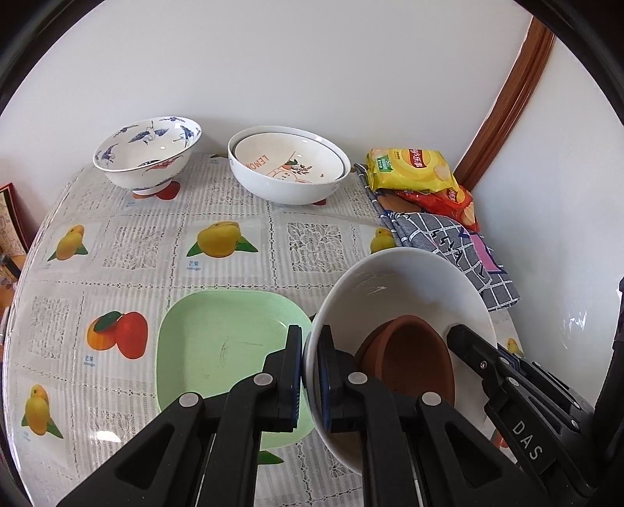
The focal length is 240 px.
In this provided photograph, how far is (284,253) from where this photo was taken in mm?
307

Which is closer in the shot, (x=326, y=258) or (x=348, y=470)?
(x=348, y=470)

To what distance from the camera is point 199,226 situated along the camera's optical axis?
29.3 cm

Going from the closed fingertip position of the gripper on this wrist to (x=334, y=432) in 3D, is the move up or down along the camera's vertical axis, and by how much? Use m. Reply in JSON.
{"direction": "down", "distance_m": 0.018}

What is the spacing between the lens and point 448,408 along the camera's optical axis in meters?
0.058

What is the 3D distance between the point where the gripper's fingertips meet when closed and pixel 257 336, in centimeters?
10.9

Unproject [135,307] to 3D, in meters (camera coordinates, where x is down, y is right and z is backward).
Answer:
(0.040, -0.189, -0.212)

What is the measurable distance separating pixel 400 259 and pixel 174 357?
19.4cm

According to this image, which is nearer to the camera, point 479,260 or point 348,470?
point 348,470

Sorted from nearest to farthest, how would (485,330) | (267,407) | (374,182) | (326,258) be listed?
(267,407), (485,330), (326,258), (374,182)

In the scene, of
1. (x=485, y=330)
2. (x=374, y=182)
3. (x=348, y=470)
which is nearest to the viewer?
(x=485, y=330)

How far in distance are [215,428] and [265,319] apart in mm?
172

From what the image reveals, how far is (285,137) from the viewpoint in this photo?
0.395 m

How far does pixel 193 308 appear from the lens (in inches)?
8.04

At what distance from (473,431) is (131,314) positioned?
0.290 meters

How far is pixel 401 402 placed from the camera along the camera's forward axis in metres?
0.069

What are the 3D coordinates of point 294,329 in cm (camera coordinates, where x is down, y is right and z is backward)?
(2.8, -0.7, -11.2)

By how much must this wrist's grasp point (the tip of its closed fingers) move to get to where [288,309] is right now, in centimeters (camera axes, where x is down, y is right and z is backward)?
(0.2, -1.9, -9.8)

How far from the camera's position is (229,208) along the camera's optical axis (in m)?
0.326

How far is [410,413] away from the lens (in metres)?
0.063

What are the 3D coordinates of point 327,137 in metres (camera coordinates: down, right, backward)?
(-0.282, 0.041, -0.446)

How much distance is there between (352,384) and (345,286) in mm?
49

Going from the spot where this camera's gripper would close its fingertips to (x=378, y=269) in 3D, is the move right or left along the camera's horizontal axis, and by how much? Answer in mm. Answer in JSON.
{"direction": "right", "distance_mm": 38}

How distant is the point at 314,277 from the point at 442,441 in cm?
25.7

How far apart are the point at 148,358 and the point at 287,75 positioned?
47.4 cm

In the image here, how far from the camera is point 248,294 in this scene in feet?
0.721

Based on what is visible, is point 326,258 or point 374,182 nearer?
point 326,258
